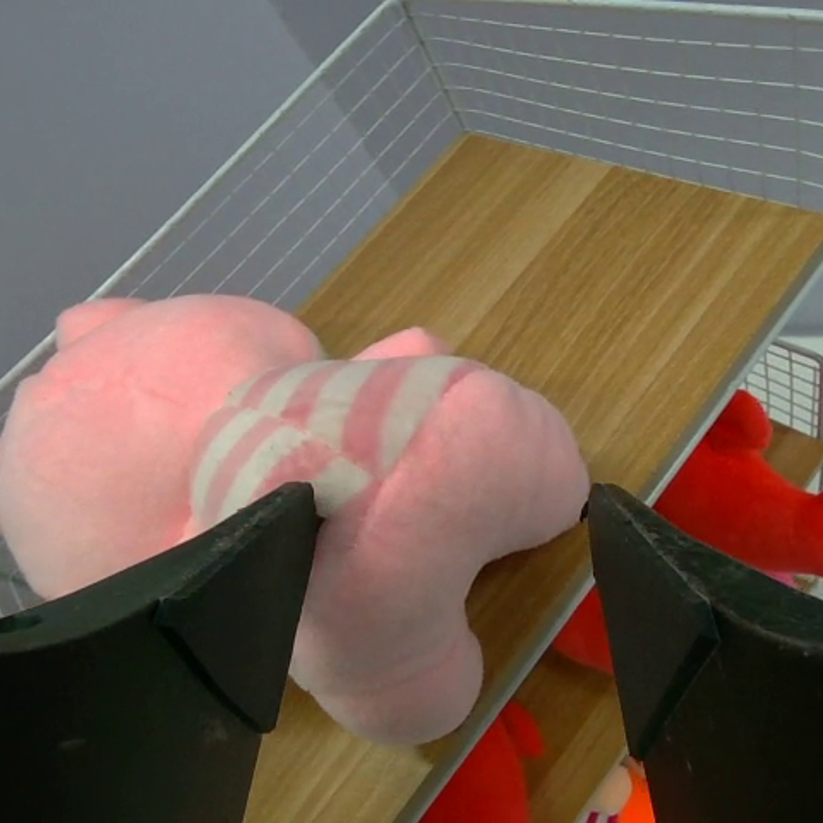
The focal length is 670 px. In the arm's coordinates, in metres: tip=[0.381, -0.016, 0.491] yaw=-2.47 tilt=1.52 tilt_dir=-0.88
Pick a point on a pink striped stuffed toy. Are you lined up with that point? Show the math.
Pink striped stuffed toy: pixel (172, 410)
Where the gripper would land if it went straight down: (453, 498)
Offset right in the image ≈ -0.077 m
Offset up in the image ≈ 0.035 m
Image right, in the arm's axes = (cos(yaw), sin(yaw)) = (cos(-2.47), sin(-2.47)) = (-0.783, -0.622)
Image up, in the arm's axes = (-sin(yaw), cos(yaw)) = (0.622, -0.783)
Move = offset right × image right + offset up × image up = -0.077 × (-0.783, -0.622) + 0.035 × (0.622, -0.783) = (0.082, 0.020) m
Goal = tip + move = (0.381, -0.016) + (0.082, 0.020) = (0.463, 0.004) m
Distance to move = √(0.082² + 0.020²) = 0.084 m
Lined up (within 0.02 m)? 0.084 ≥ 0.02, so no
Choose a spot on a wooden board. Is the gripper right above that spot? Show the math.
Wooden board: pixel (618, 290)
Where the gripper would land if it went straight down: (453, 498)
Offset right in the image ≈ 0.041 m
Offset up in the image ≈ 0.109 m
Image right, in the arm's axes = (cos(yaw), sin(yaw)) = (cos(-2.47), sin(-2.47)) = (-0.783, -0.622)
Image up, in the arm's axes = (-sin(yaw), cos(yaw)) = (0.622, -0.783)
Move = offset right × image right + offset up × image up = 0.041 × (-0.783, -0.622) + 0.109 × (0.622, -0.783) = (0.036, -0.111) m
Goal = tip + move = (0.381, -0.016) + (0.036, -0.111) = (0.417, -0.127) m
Distance to move = √(0.036² + (-0.111)²) = 0.117 m
Lined up (within 0.02 m)? 0.117 ≥ 0.02, so no
